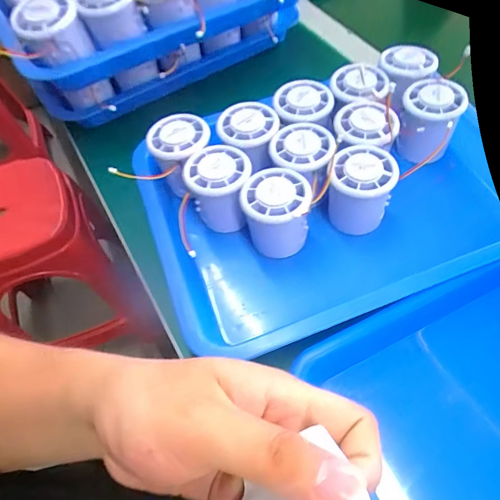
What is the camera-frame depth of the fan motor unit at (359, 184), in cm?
32.1
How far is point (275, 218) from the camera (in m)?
0.29
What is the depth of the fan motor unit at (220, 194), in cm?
33.3
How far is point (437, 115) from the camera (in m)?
0.33
